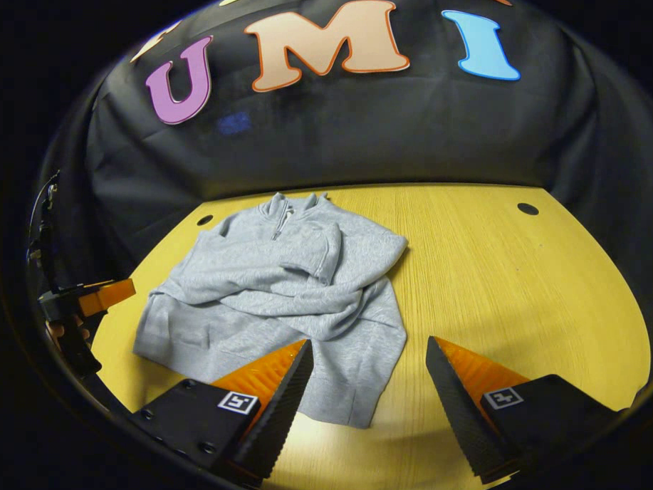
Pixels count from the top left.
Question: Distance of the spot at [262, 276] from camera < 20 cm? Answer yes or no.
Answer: No

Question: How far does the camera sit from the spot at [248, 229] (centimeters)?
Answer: 47.1 cm

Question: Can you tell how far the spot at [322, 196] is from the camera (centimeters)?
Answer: 52.0 cm

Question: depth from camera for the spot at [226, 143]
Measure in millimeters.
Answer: 545 mm

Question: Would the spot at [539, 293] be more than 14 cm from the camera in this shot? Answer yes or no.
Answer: Yes

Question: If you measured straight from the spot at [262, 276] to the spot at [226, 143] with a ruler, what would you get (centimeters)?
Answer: 49.1 cm

